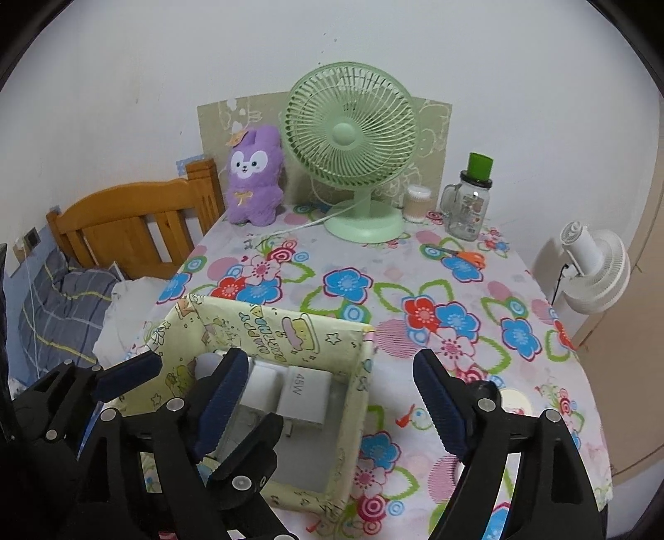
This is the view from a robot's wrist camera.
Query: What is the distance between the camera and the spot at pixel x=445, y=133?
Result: 474 mm
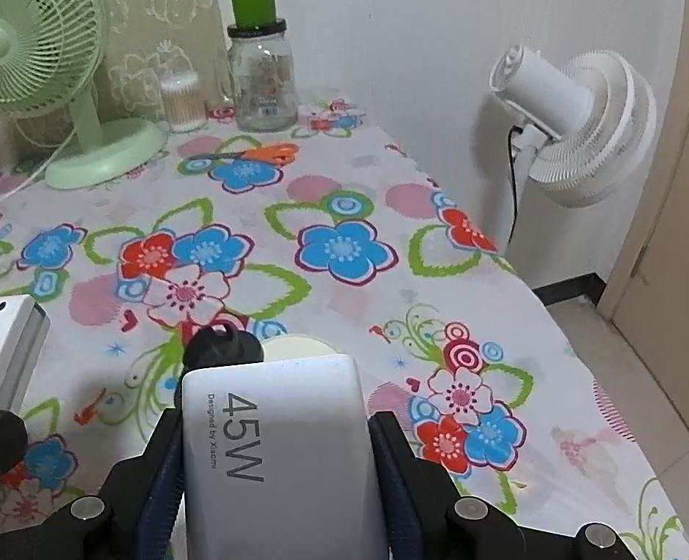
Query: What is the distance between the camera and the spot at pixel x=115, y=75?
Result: 549 mm
